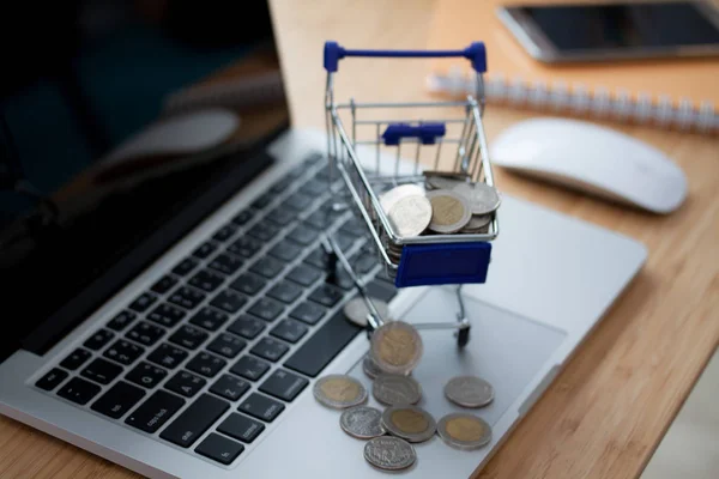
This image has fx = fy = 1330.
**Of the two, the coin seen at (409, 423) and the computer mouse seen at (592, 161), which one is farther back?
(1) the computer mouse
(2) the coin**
1

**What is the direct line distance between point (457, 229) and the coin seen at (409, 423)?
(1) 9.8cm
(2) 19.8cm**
1

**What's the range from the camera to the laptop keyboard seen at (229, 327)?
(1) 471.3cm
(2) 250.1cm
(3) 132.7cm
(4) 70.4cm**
4

